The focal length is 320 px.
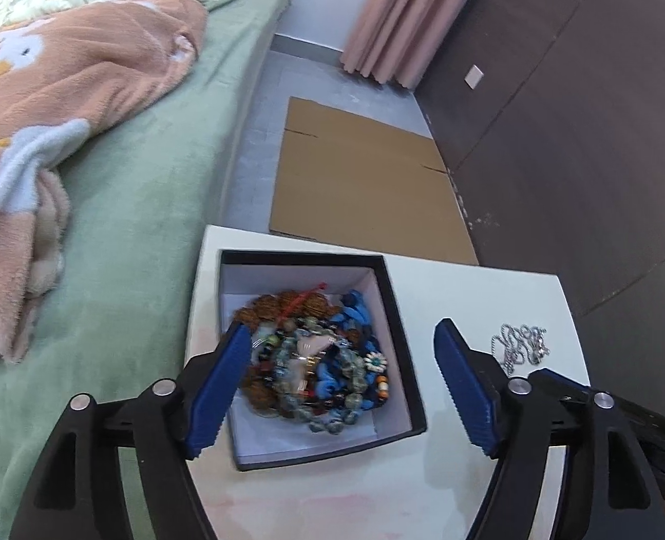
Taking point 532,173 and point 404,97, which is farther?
point 404,97

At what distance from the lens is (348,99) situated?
127.8 centimetres

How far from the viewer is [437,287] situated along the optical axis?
0.953ft

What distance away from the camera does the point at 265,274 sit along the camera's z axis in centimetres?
19.4

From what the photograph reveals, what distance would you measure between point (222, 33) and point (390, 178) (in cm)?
77.1

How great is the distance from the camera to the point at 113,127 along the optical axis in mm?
254

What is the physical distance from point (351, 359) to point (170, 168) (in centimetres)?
23.3

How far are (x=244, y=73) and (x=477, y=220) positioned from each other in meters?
0.91

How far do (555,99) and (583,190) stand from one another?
0.32 meters

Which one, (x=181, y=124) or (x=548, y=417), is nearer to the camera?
(x=548, y=417)

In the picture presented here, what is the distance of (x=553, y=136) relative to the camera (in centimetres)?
70.5

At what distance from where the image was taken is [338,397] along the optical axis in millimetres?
168

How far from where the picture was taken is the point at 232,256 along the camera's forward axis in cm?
17.2

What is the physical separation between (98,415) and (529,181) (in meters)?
1.04

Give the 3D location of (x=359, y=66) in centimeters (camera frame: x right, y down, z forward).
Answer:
(12.6, -98.9, 131.1)

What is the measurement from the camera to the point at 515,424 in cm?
6.1

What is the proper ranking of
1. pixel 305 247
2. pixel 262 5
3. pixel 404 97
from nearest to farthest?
pixel 305 247, pixel 262 5, pixel 404 97

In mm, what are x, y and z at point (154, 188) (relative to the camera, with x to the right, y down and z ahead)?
(-158, -69, 242)

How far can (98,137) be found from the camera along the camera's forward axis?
0.24m

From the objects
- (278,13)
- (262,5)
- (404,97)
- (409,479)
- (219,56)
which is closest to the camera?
(409,479)

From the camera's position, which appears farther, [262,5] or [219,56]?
[262,5]

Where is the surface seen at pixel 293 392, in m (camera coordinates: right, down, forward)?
(-0.021, 0.067, 0.164)

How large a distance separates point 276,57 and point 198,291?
152.7cm
